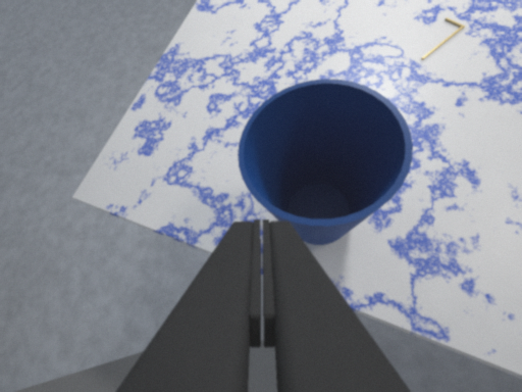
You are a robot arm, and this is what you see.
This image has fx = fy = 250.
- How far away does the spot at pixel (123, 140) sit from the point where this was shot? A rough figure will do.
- Approx. 0.30 m
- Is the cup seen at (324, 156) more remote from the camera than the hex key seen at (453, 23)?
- No
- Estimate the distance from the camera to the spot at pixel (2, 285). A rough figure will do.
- Approx. 1.32 m
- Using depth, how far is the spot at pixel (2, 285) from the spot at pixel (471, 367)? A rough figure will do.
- Approx. 2.11 m
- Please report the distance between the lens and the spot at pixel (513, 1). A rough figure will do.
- Approx. 0.26 m
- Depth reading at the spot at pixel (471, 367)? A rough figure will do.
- Approx. 0.83 m
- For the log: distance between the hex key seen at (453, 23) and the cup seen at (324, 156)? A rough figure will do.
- Approx. 0.23 m
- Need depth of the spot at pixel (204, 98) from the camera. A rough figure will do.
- Approx. 0.30 m
